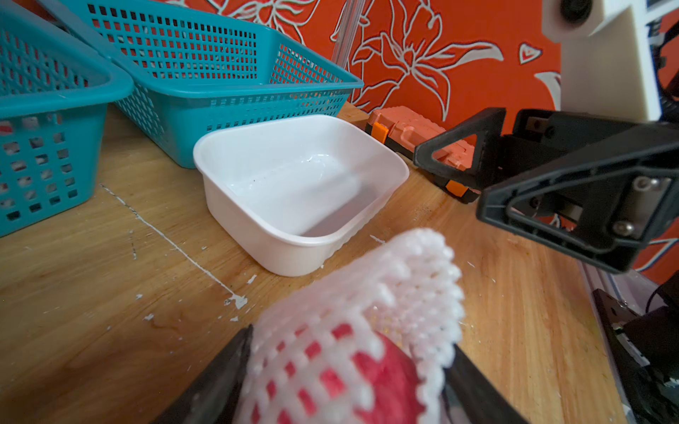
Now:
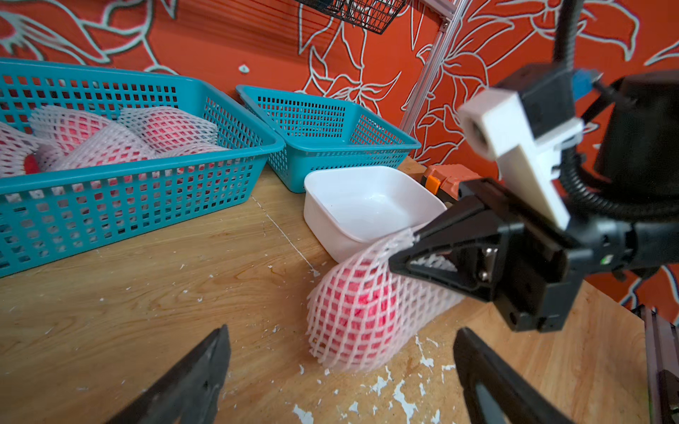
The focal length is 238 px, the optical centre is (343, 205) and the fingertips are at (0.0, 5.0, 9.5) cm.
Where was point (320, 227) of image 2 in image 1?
[235, 224]
